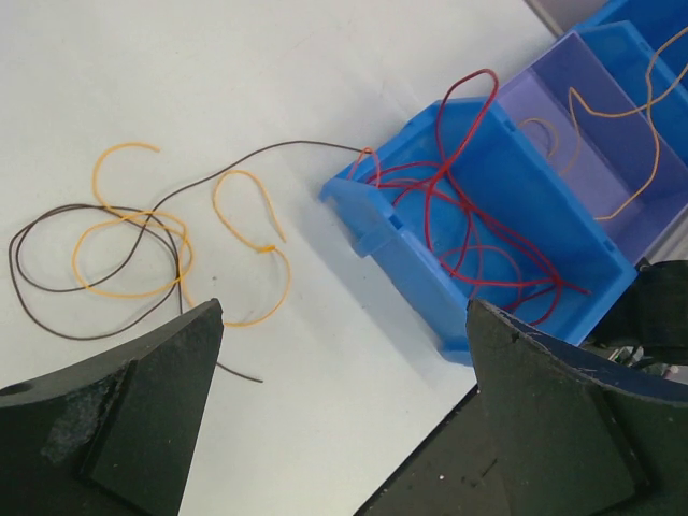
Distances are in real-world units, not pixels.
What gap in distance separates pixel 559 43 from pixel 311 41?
27.3cm

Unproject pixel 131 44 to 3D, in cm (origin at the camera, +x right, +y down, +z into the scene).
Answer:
(-21.5, -21.5, 41.3)

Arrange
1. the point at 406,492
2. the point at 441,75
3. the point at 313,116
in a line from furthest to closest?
the point at 441,75 → the point at 313,116 → the point at 406,492

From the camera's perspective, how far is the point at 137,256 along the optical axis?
378 mm

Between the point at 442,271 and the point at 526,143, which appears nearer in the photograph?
the point at 442,271

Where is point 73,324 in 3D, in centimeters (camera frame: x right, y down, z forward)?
(-23.5, 5.4, 35.6)

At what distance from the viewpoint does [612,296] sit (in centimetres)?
35.2

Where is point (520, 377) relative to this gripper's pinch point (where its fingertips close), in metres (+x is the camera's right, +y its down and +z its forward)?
(0.045, 0.012, -0.044)

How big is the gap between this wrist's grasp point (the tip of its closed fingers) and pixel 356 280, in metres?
0.27

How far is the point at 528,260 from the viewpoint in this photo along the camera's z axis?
0.45 m

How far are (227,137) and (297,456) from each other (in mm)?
312

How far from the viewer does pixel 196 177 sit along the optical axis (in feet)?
1.32

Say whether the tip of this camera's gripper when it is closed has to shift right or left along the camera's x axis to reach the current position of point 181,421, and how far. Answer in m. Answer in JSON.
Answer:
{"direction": "left", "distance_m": 0.043}

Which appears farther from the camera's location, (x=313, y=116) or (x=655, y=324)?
(x=313, y=116)

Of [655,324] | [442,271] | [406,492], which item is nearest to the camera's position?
[442,271]

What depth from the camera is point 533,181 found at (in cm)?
37.6

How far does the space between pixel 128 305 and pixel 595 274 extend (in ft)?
1.38

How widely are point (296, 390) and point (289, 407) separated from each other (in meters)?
0.02

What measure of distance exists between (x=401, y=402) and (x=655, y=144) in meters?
0.40

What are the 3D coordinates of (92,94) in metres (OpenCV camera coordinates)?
(-0.242, -0.159, 0.396)

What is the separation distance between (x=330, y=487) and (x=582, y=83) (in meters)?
0.51

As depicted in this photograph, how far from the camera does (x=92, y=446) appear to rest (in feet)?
0.24

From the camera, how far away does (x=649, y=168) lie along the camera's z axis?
1.580 ft

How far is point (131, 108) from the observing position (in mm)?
402

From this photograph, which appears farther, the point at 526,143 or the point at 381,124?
the point at 381,124

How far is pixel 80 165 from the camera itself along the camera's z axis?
15.02 inches

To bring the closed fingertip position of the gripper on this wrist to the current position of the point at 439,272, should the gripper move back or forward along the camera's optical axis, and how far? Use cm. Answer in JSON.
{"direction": "forward", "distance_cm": 17.2}
